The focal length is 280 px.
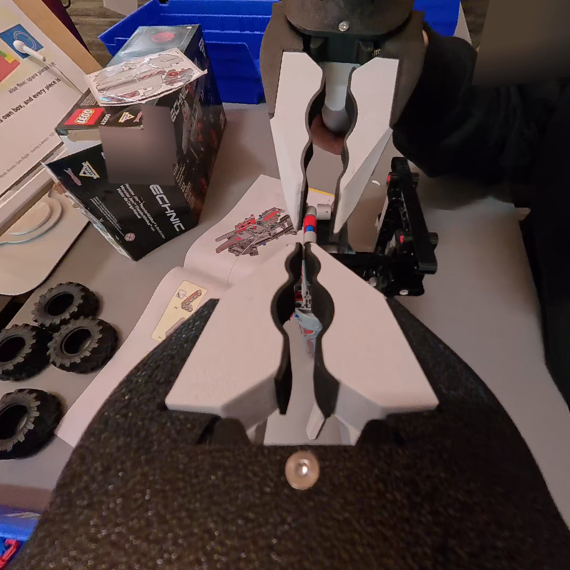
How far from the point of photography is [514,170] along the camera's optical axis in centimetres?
33.2

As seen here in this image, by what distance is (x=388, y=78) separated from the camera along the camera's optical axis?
0.150 metres

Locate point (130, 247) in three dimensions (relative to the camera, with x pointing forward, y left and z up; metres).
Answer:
(0.357, 0.185, 0.047)

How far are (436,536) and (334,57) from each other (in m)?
0.219

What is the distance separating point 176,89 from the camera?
30.7cm

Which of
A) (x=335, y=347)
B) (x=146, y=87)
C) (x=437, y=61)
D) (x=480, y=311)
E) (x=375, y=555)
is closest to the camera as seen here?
(x=375, y=555)

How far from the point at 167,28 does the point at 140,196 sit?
0.916 feet

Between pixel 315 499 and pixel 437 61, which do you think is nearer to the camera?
pixel 315 499

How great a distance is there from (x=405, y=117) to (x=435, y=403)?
311mm

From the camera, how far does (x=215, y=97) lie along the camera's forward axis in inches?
18.14

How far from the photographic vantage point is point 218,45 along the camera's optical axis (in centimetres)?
46.5

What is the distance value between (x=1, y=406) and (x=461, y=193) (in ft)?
1.848

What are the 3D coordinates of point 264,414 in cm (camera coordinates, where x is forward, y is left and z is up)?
(7.4, 0.5, -3.3)

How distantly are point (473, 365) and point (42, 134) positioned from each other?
50.9 cm

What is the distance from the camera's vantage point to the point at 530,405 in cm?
24.2

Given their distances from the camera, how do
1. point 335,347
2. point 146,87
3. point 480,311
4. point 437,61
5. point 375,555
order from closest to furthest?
1. point 375,555
2. point 335,347
3. point 437,61
4. point 480,311
5. point 146,87

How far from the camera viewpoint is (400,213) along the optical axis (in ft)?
0.504

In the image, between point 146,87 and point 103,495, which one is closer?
point 103,495

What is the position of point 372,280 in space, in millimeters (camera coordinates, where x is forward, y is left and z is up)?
(181, -58, 3)

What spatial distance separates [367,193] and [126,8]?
141.74 inches

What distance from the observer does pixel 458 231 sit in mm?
346

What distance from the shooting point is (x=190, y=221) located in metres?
0.384
